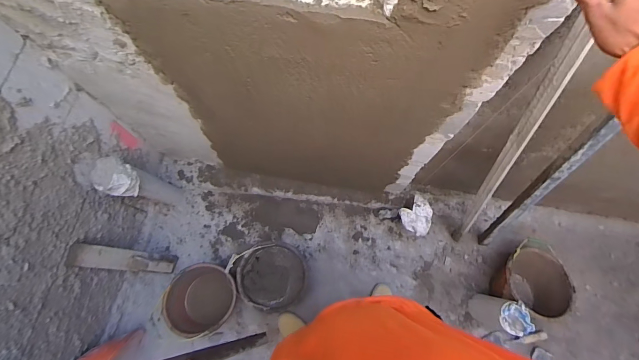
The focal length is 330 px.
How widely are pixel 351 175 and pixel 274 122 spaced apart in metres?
0.481

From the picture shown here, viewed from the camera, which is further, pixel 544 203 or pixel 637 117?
pixel 544 203

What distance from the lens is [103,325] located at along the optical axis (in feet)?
4.126

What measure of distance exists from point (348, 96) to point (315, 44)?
20.8 cm

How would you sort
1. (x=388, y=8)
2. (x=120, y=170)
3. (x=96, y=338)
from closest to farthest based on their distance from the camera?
(x=388, y=8) < (x=120, y=170) < (x=96, y=338)

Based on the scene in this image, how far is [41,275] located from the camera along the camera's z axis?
948mm

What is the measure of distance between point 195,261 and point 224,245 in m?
0.140

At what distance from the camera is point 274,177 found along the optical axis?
152.5 cm

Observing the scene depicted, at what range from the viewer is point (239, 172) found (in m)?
1.513

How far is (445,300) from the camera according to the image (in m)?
1.470

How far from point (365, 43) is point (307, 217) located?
103.3 cm

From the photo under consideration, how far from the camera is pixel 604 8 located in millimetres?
346

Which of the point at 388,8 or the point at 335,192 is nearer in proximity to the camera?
the point at 388,8

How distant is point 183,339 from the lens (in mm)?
1260

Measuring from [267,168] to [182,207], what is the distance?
0.442 meters

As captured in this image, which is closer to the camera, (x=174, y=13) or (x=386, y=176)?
(x=174, y=13)

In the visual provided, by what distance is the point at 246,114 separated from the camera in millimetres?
1033

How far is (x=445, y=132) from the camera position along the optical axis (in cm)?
91.1

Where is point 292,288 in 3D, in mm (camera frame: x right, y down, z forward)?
(-106, 419, 1276)

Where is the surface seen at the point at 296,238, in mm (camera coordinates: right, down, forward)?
(-108, 273, 1530)

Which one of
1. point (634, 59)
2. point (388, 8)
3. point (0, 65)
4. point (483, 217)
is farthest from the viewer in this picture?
point (483, 217)

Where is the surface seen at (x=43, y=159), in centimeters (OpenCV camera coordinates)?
(-74.4, -5.6, 89.0)

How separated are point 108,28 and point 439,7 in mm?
687
